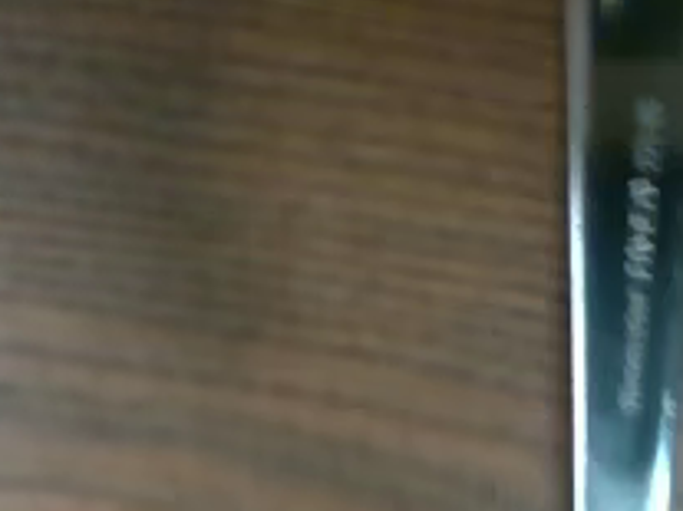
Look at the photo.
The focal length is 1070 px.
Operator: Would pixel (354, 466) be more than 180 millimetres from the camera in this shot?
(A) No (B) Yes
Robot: (A)
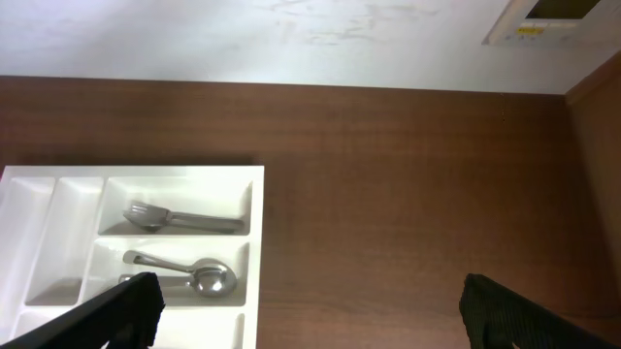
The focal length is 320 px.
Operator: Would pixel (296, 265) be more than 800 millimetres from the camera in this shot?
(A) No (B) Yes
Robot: (A)
